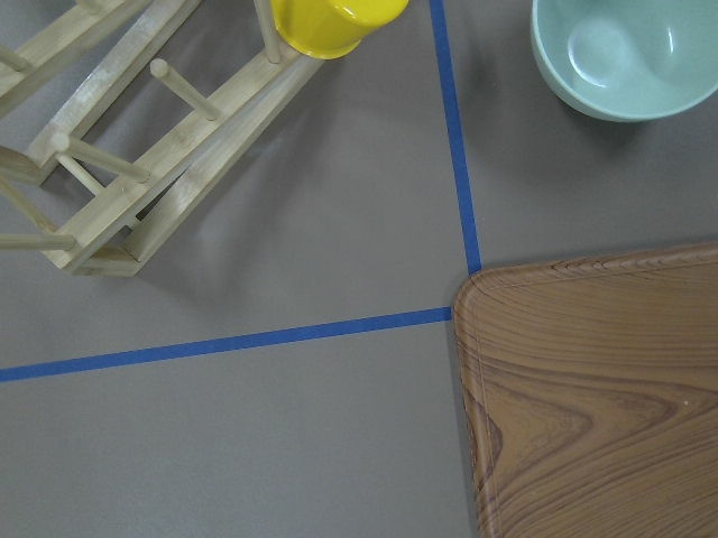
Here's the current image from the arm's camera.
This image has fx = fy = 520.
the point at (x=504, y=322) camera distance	37.5 cm
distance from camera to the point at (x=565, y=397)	37.2 cm
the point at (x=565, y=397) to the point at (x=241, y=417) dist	23.9 cm
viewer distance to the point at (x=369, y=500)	39.0 cm
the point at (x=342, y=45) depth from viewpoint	33.7 cm
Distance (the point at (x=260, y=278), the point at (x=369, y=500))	18.5 cm
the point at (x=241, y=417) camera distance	39.6 cm
